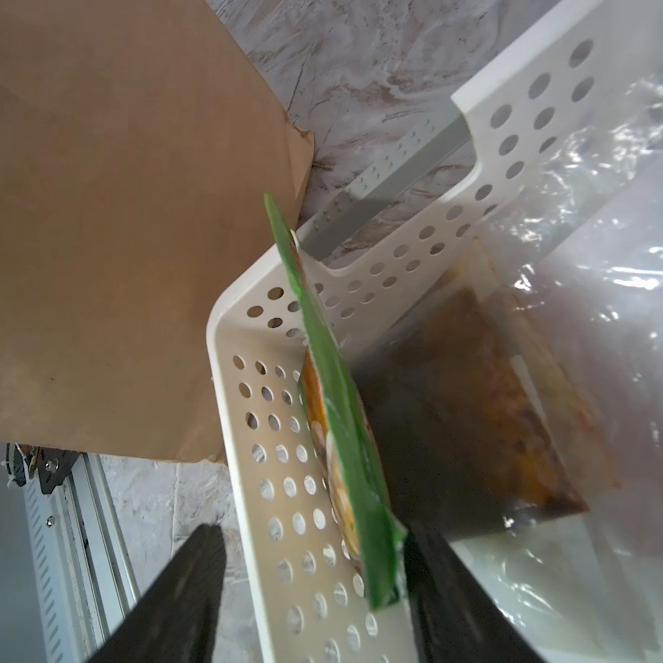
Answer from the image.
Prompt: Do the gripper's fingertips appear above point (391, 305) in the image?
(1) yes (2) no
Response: (2)

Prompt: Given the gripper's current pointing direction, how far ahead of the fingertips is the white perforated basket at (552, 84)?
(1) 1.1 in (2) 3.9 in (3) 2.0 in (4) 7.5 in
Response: (2)

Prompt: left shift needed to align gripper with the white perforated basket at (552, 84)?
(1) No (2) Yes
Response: (1)

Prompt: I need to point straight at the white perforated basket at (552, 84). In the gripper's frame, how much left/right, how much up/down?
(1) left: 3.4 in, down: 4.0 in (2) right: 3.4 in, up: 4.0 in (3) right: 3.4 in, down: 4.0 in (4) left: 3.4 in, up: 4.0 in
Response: (2)

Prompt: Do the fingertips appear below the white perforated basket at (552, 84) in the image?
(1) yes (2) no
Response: (1)

